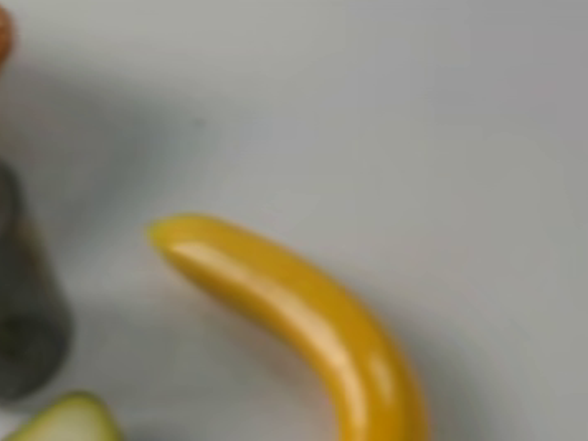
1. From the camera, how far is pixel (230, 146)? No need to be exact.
0.53 m
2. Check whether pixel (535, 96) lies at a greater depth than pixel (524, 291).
yes
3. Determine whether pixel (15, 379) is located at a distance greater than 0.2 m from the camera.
yes
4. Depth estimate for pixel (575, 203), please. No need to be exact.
0.49 m
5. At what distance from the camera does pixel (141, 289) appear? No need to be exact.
0.48 m
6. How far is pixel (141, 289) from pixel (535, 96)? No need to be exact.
0.23 m
